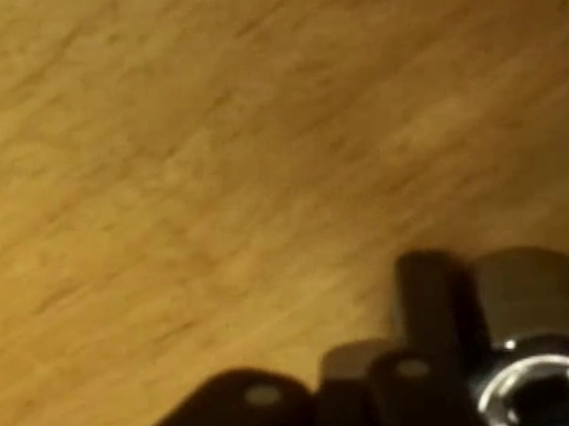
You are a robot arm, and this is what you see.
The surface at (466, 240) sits 165 millimeters from the camera.
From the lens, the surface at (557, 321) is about 147 millimeters away.
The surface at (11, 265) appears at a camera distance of 175 millimeters.
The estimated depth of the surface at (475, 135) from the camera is 158 millimeters.
